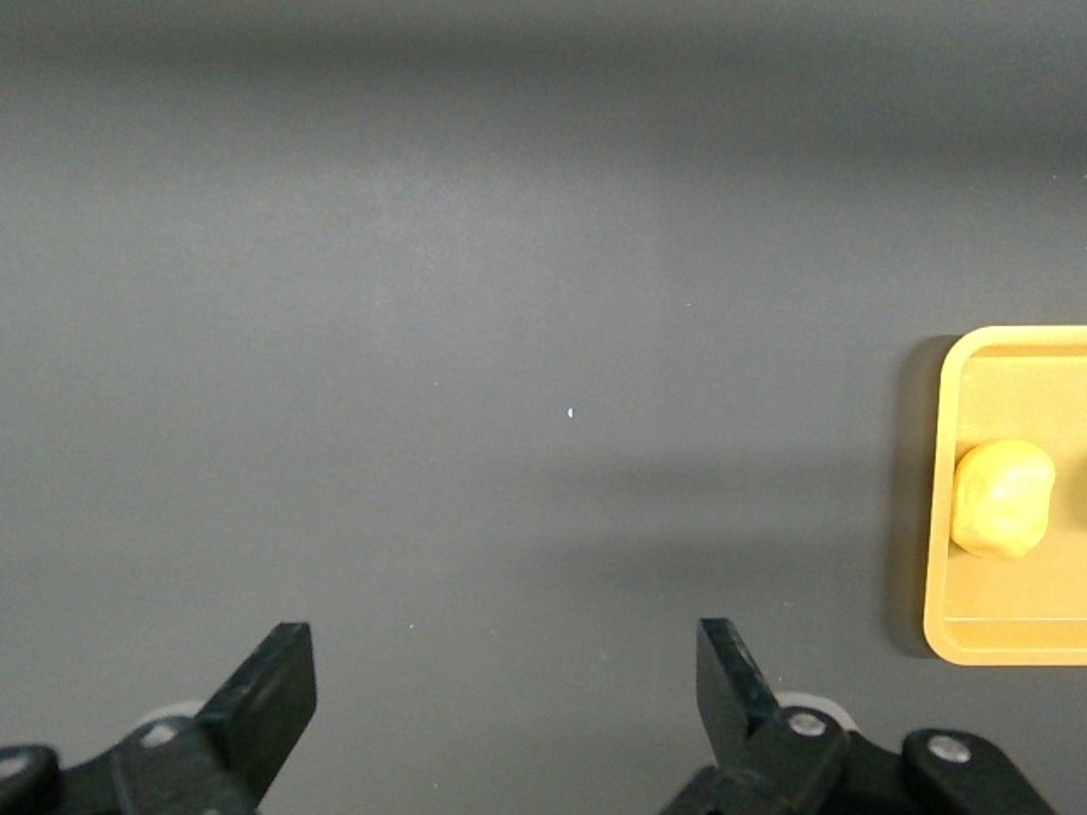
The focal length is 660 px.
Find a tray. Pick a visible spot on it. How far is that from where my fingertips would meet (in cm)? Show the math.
Where the fingertips would meet: pixel (507, 663), depth ≈ 16.4 cm
Tray: pixel (1013, 381), depth ≈ 50.3 cm
Ahead = object depth - fingertip depth = 50.3 - 16.4 = 33.9 cm
Right of the fingertips ≈ 36.8 cm
Down from the fingertips ≈ -8.8 cm
Distance = sqrt(ahead^2 + right^2 + down^2) = sqrt(33.9^2 + 36.8^2 + (-8.8)^2) = 50.8 cm
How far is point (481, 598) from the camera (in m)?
0.538
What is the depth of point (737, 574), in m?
0.532
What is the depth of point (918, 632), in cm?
53.6
